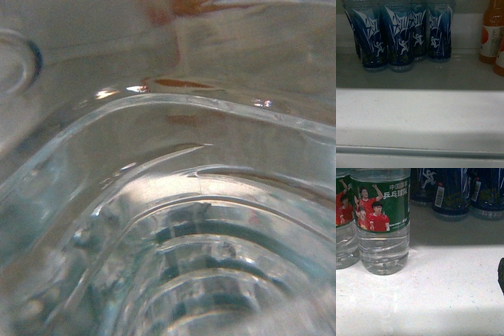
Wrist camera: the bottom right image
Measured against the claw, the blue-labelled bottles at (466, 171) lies right.
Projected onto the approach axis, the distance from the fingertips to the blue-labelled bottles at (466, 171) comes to 0.25 meters.
